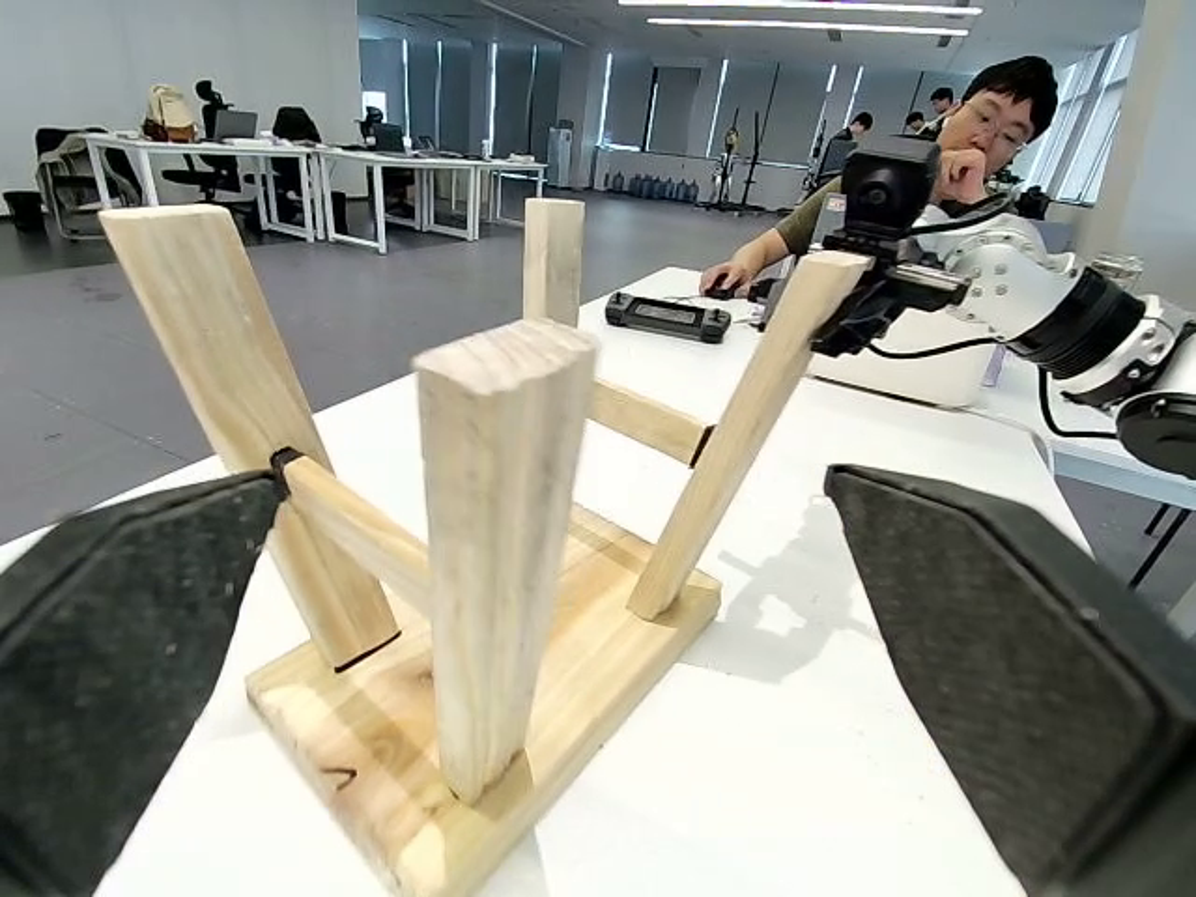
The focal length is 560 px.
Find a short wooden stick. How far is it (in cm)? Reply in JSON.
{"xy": [828, 275], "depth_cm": 25.6}
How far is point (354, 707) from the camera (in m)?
0.262
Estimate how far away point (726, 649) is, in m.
0.341
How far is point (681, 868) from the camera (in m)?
0.233
